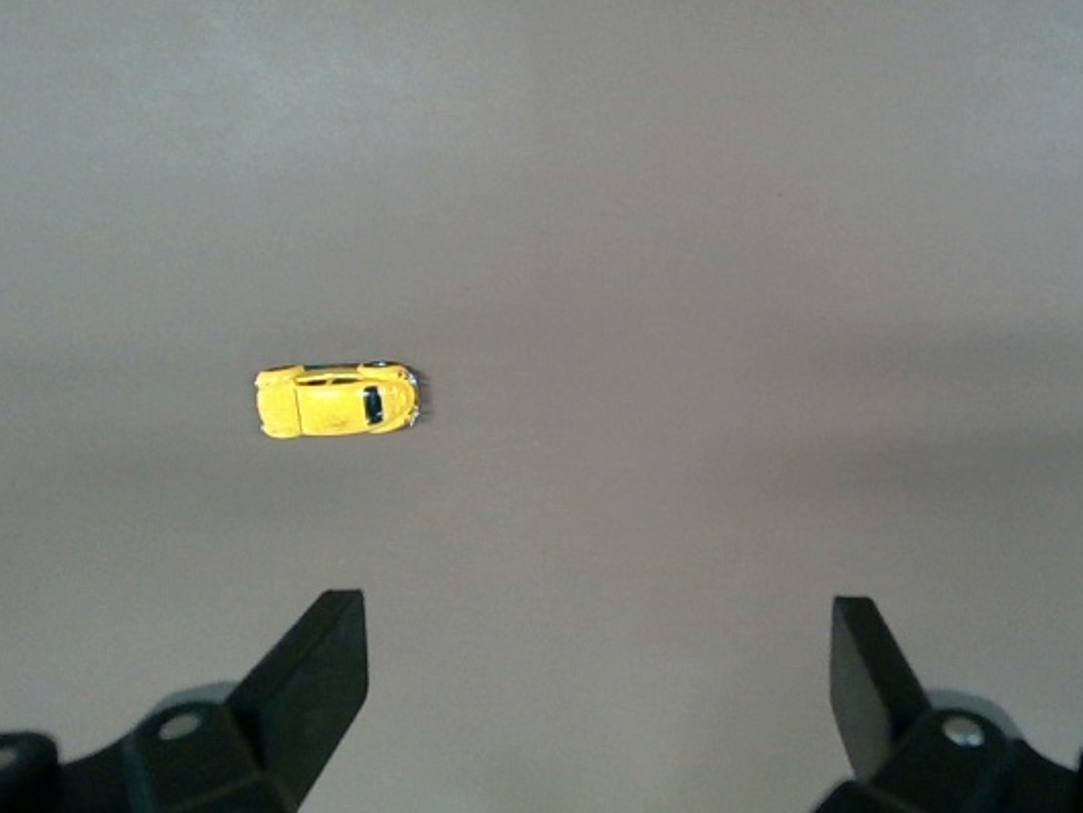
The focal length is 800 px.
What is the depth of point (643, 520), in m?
0.557
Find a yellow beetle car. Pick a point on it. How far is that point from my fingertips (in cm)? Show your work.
Where the fingertips would meet: at (605, 612), depth ≈ 16.4 cm
Yellow beetle car: at (304, 401), depth ≈ 51.2 cm
Forward = object depth − fingertip depth = 51.2 − 16.4 = 34.8 cm
Right of the fingertips ≈ -21.7 cm
Down from the fingertips ≈ -0.9 cm
Distance = √(forward² + right² + down²) = √(34.8² + (-21.7)² + (-0.9)²) = 41.0 cm
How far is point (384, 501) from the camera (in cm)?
55.7
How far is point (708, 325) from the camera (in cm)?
53.0
